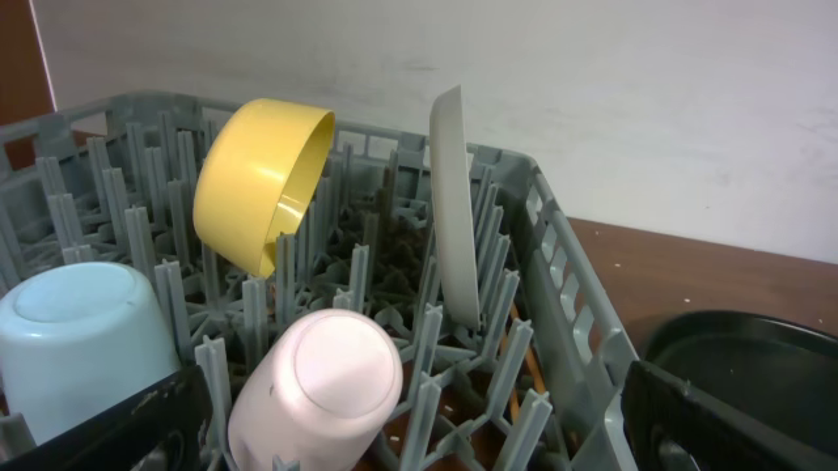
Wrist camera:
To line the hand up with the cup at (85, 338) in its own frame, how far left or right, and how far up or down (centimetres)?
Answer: It's 14.0 cm to the left and 4.5 cm down.
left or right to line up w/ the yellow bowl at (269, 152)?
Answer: It's left for the yellow bowl at (269, 152).
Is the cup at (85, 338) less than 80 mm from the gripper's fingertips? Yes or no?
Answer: no
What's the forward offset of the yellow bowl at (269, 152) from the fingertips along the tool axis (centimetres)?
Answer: Estimated 15.0 cm.
